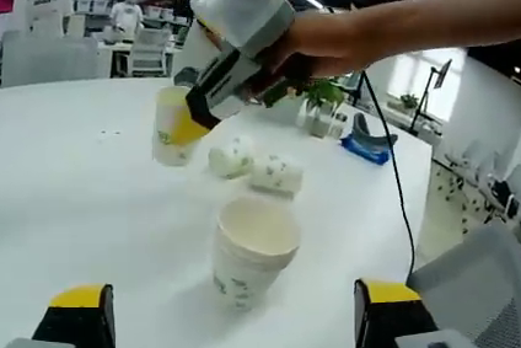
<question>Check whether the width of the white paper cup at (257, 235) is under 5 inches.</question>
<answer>Yes</answer>
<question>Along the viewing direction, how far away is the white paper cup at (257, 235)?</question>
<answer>19.9 centimetres</answer>
